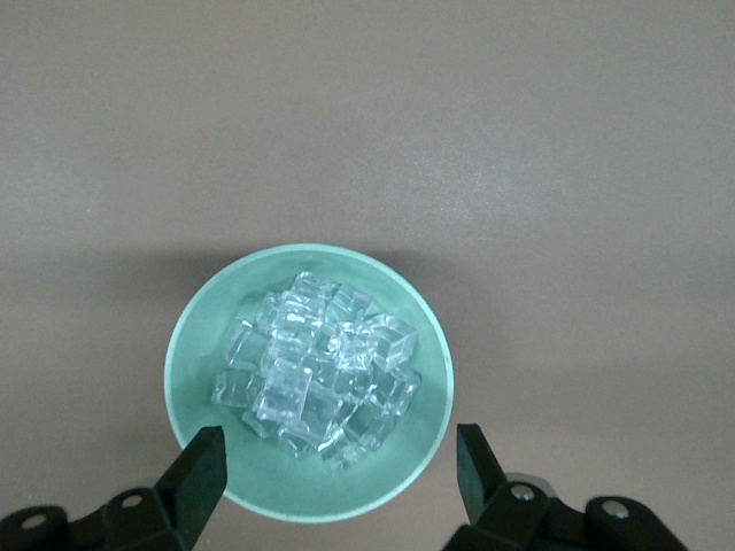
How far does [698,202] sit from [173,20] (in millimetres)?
309

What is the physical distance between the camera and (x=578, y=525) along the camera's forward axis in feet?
0.33

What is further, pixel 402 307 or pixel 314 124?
pixel 314 124

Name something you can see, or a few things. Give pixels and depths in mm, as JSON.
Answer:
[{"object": "ice", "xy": [316, 371], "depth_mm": 233}, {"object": "bowl", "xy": [199, 333], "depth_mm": 218}]

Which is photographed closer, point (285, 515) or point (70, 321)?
point (285, 515)

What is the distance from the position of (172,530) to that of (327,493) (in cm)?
14.9

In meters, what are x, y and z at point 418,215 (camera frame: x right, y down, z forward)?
(0.027, -0.035, 0.250)

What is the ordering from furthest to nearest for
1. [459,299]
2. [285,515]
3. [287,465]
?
[459,299] → [287,465] → [285,515]

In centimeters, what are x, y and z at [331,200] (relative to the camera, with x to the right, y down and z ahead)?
(-2.2, -4.3, 24.9)

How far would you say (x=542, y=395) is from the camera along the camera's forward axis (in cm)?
26.2

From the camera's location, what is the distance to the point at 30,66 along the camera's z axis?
24.1 cm

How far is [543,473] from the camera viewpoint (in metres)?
0.27

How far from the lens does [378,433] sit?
234 mm

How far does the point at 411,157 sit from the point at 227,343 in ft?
0.47

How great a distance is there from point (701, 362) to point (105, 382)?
353 millimetres

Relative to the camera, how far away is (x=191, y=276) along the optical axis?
25.4cm

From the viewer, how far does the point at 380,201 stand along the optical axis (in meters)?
0.25

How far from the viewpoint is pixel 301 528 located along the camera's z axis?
271mm
